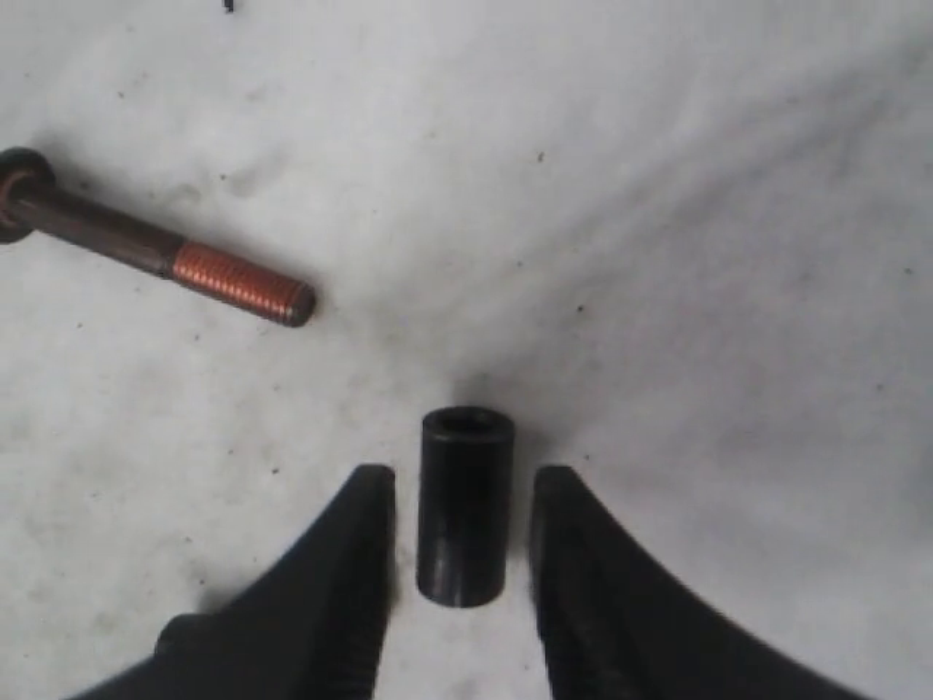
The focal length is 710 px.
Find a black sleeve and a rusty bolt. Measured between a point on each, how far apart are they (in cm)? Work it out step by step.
Black sleeve: pixel (464, 503), depth ≈ 13.5 cm
Rusty bolt: pixel (162, 263), depth ≈ 14.5 cm
Difference in the image plane ≈ 7.7 cm
Depth difference = 14.5 - 13.5 = 1.0 cm
Straight-line distance = √(difference in the image plane² + depth difference²) = √(7.7² + 1.0²) = 7.8 cm
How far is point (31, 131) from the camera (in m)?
0.158
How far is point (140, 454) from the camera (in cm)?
16.7
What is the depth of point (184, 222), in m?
0.153
